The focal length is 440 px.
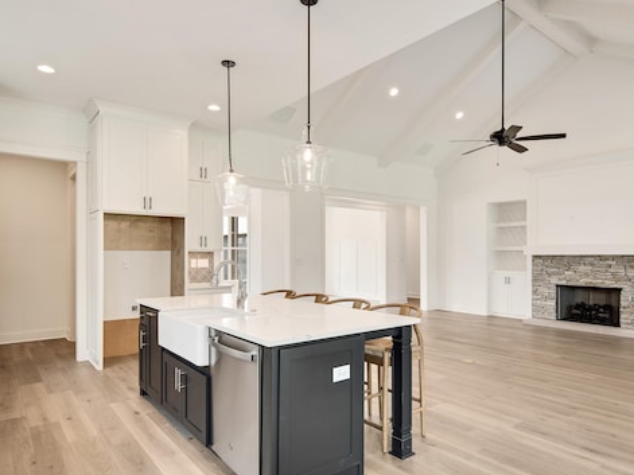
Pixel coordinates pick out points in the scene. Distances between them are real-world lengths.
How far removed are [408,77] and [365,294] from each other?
591 cm

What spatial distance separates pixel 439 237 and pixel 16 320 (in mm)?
7774

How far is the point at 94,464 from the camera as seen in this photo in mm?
2694

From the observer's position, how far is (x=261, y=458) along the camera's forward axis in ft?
7.20

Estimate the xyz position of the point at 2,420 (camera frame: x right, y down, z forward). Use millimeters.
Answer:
(-2400, 1400, 3388)

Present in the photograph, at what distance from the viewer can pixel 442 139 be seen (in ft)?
28.4

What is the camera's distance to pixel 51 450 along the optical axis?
2.90 m

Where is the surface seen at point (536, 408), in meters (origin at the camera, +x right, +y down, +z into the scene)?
(1.82, 1.42, 3.56)

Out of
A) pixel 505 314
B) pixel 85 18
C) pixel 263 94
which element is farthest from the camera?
pixel 505 314

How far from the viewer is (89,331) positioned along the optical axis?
5212 mm

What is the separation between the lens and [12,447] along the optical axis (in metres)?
2.94

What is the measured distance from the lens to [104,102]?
489cm

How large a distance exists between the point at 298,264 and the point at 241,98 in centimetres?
326

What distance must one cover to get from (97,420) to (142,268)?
2.55 m

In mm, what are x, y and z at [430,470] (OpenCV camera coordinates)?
(677, 1393, 2573)

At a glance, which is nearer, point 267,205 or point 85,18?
point 85,18

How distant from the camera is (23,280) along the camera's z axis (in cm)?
618

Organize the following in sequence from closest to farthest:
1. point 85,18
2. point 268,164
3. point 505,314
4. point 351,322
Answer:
1. point 351,322
2. point 85,18
3. point 268,164
4. point 505,314

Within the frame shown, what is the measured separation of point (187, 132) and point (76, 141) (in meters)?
1.26

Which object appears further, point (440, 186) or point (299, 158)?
point (440, 186)

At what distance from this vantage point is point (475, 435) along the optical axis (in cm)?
306

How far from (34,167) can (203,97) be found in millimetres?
3150

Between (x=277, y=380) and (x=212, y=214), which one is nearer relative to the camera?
(x=277, y=380)
